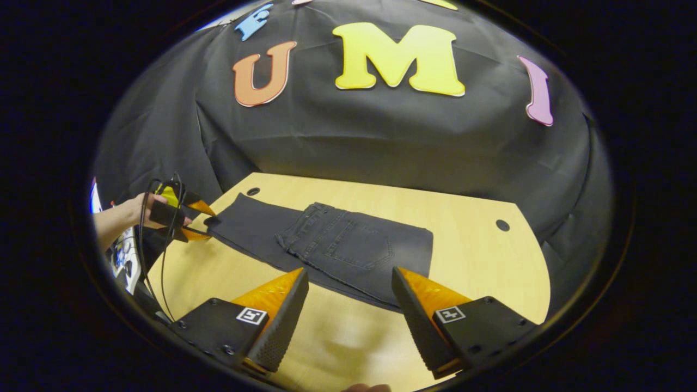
Is it the case that pixel 269,290 is closer to the camera than the pale wood-grain tabletop seen at 478,256? Yes or no? yes
Is it the case that pixel 415,216 is closer to the camera than pixel 232,278? Yes or no? no
Is it the case that pixel 428,164 is closer to the camera than pixel 234,289? Yes or no? no
Not the pixel distance, the real one: how far is the pale wood-grain tabletop seen at 478,256 from pixel 269,290? The real-world distance between the pale wood-grain tabletop seen at 478,256 and pixel 269,290 is approximately 0.43 meters.
Guess how far pixel 325,112 is from the lens. The camera sees pixel 325,112 at a depth of 0.47 meters.
